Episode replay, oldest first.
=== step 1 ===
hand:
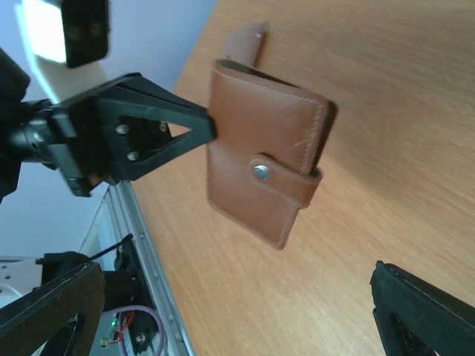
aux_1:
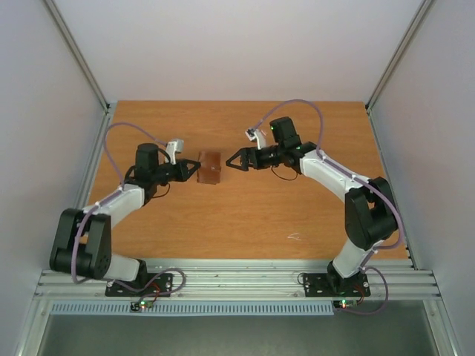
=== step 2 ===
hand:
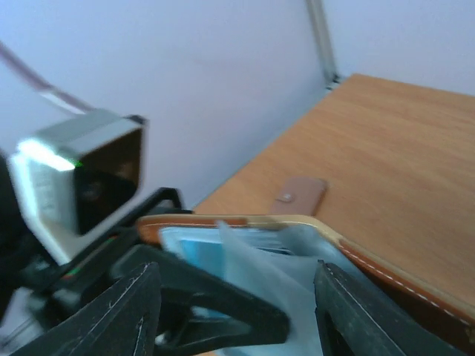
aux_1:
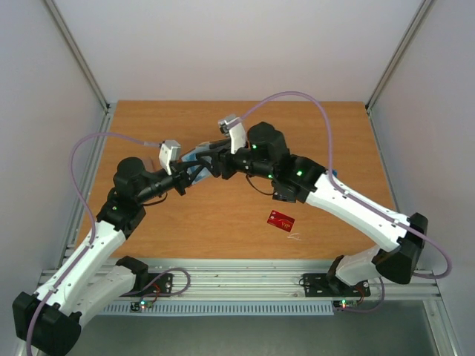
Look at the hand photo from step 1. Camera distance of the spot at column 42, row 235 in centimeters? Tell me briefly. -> Its depth is about 70.1 centimetres.
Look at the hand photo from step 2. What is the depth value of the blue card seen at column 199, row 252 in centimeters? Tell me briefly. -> Around 13.7 centimetres.
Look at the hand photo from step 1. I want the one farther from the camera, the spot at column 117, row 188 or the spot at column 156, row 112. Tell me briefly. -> The more distant is the spot at column 117, row 188.
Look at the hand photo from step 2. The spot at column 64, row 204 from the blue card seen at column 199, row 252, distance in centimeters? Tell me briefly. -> approx 6.1 centimetres
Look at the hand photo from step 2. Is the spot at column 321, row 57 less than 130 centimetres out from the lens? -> yes
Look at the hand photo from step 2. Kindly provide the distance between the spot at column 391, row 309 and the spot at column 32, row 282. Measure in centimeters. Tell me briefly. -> Estimated: 18.9 centimetres.
